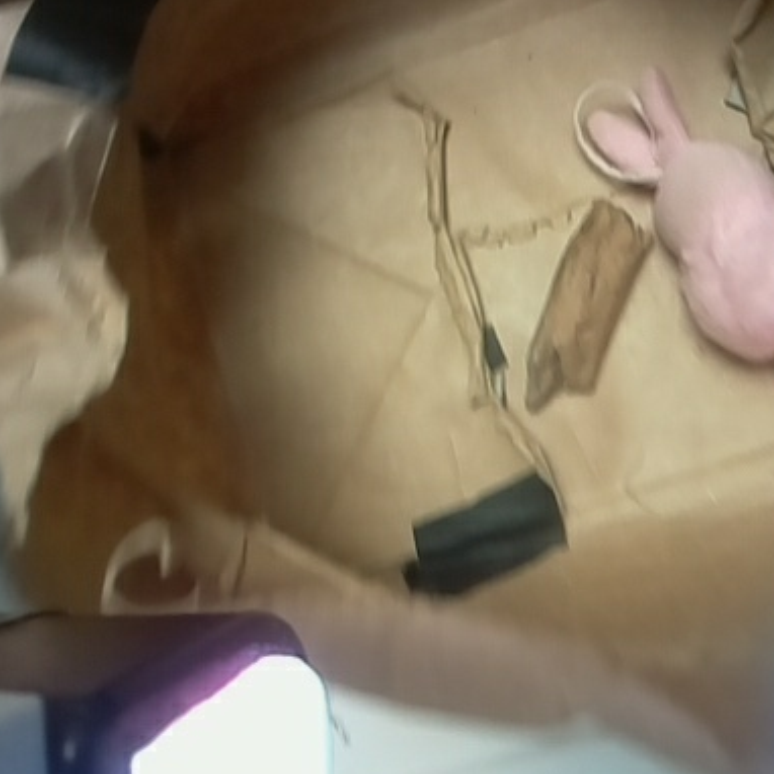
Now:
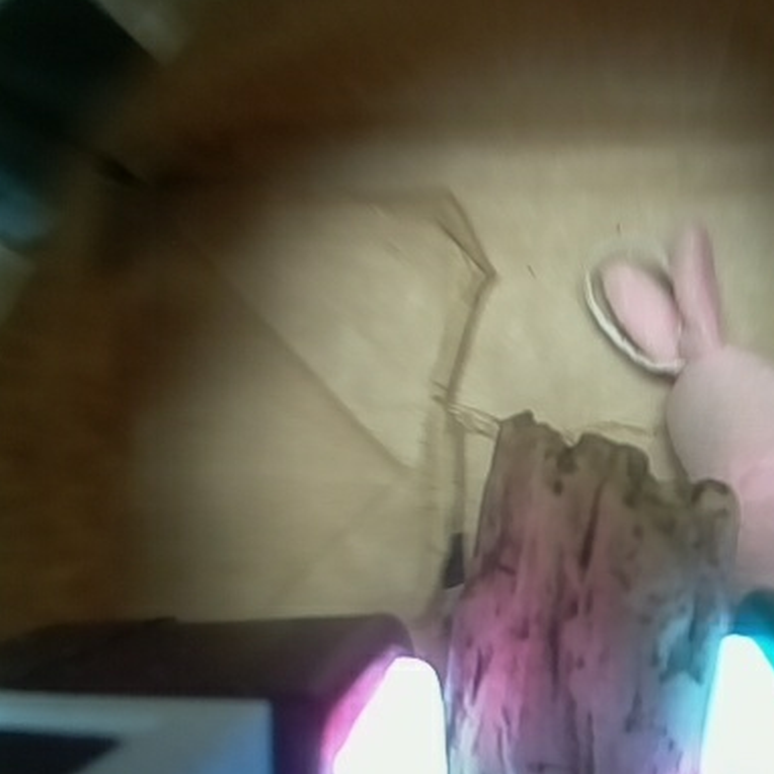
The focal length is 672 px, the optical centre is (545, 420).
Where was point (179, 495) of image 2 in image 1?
[264, 380]
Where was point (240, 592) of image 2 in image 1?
[332, 441]
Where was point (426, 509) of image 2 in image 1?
[457, 317]
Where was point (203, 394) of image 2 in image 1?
[258, 295]
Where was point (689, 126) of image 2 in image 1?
out of view
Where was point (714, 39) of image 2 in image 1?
out of view
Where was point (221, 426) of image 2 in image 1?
[280, 314]
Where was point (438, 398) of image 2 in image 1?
[438, 228]
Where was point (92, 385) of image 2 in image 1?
[171, 316]
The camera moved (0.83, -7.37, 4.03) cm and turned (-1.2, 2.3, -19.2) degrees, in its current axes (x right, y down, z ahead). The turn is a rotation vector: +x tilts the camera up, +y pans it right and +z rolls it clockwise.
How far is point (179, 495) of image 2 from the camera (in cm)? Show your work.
Match in image 1: (264, 380)
Lens distortion: too large to triangulate
Depth by eye ≈ 18.8 cm
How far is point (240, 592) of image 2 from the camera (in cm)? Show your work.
Match in image 1: (332, 441)
Lens distortion: small
Corrected for the turn = (332, 441) rotated by (1.2, -2.3, 19.2) degrees = (310, 351)
Parallax in y = 351 - 592 = -241 px
Pixels from centre = 351 - 420 = -69 px
Depth = (focal length * move down - pixels from centre * move ahead) / parallax = (672 * (-7.37) - (-69) * 4.03) / (-241) = (-4952.64 - (-278.07)) / (-241) = -4674.57 / (-241) = 19.4 cm
